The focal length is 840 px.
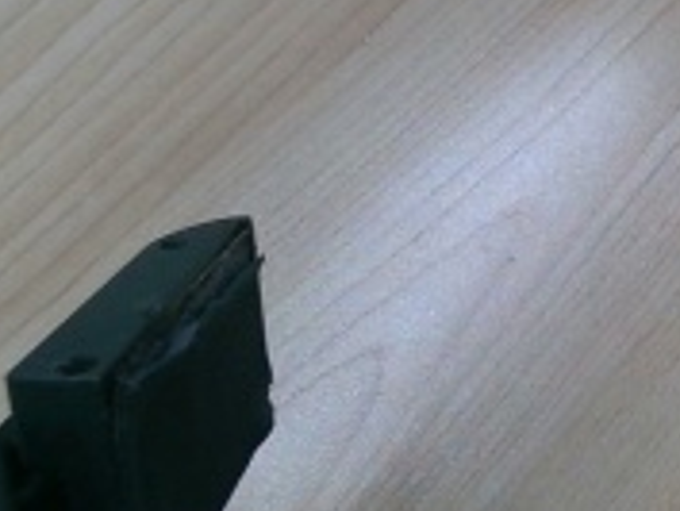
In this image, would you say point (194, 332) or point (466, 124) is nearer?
point (194, 332)

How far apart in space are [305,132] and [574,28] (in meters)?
0.066

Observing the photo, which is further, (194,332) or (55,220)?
(55,220)

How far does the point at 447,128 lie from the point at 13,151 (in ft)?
0.297

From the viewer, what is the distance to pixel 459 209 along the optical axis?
17.2 centimetres

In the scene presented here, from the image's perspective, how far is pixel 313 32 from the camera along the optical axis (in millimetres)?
195

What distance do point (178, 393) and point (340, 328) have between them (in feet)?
0.261

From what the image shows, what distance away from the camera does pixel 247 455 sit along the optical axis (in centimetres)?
10.6

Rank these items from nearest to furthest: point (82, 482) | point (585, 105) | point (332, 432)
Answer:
point (82, 482) < point (332, 432) < point (585, 105)

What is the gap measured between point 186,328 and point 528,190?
10.0 centimetres

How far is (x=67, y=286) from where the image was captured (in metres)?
0.176

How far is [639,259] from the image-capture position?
0.531 ft

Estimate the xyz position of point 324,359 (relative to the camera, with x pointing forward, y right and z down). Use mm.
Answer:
(162, -2, 20)

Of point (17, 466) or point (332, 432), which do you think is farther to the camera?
point (332, 432)

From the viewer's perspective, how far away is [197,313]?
9.3cm

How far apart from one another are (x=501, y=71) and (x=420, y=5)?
0.084ft

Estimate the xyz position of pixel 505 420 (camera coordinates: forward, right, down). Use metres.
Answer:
(0.153, 0.031, 0.031)

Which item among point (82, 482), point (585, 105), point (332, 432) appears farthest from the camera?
point (585, 105)

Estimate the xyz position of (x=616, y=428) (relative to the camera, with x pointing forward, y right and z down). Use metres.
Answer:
(0.149, 0.052, 0.032)

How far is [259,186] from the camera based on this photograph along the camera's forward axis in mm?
180

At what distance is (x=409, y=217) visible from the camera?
0.566 feet

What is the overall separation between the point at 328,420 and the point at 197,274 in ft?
0.228

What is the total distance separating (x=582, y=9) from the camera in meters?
0.189
